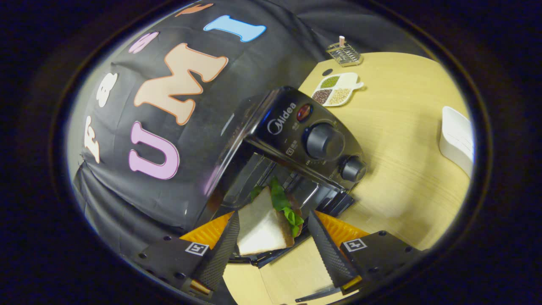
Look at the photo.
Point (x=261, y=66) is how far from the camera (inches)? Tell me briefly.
Along the camera's viewing axis, point (x=261, y=66) is 19.2 inches out.
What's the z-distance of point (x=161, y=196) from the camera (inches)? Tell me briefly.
Looking through the camera, point (x=161, y=196) is about 21.4 inches away.
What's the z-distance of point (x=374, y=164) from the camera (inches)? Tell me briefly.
Point (x=374, y=164) sits 7.2 inches from the camera.
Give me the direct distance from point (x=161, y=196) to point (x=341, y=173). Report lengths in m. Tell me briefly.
Between point (x=161, y=196) and point (x=341, y=173), the distance is 0.827 metres.
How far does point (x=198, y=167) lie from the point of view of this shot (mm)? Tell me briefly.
Seen from the camera, point (x=198, y=167) lies at a depth of 592 millimetres.
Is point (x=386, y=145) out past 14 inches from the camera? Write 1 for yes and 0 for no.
0
